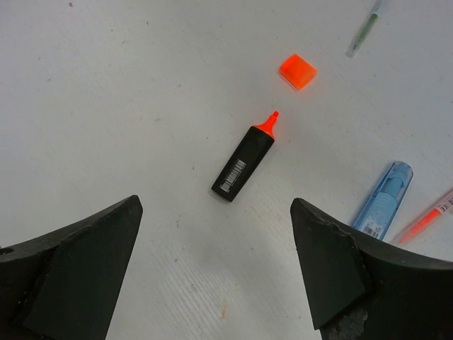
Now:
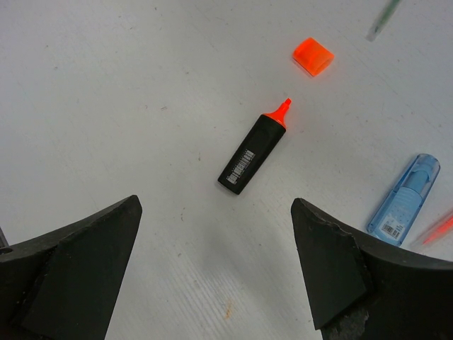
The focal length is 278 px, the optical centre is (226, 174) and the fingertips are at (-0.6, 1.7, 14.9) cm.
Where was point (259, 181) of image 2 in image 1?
[250, 188]
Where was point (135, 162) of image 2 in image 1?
[130, 171]
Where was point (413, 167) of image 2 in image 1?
[389, 174]
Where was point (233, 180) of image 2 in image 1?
[227, 188]
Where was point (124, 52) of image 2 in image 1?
[117, 65]
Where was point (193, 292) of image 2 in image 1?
[190, 295]
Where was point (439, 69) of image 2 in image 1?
[410, 84]
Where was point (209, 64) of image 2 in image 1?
[201, 77]
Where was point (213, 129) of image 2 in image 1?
[206, 140]
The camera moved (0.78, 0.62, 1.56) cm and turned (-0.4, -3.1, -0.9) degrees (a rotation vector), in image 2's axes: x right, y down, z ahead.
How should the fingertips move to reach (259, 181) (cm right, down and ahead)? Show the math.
Same point in image 1: (250, 188)
Lens distortion: small
Without the rotation = (250, 188) rotated by (0.4, 3.1, 0.9) degrees = (265, 187)
Parallax in x = 265 - 259 = 6 px, too small to triangulate
Depth: about 25.2 cm
Right of the camera = (x - centre x) * depth / focal length = (259 - 226) * 25.2 / 278 = 3.0 cm
Down from the camera = (y - centre y) * depth / focal length = (181 - 174) * 25.2 / 278 = 0.6 cm
Offset = (right, down, depth) - fingertips = (3.0, 0.6, 25.2) - (-0.6, 1.7, 14.9) = (3.6, -1.1, 10.3) cm
Between the fingers? no
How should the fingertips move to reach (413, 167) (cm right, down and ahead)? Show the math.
Same point in image 1: (389, 174)
Lens distortion: small
Without the rotation = (389, 174) rotated by (0.4, 3.1, 0.9) degrees = (410, 175)
Parallax in y = 175 - 167 = 8 px, too small to triangulate
Depth: about 23.0 cm
Right of the camera: about 15.7 cm
Down from the camera: about -0.6 cm
Offset = (right, down, depth) - fingertips = (15.7, -0.6, 23.0) - (-0.6, 1.7, 14.9) = (16.3, -2.3, 8.1) cm
Between the fingers? no
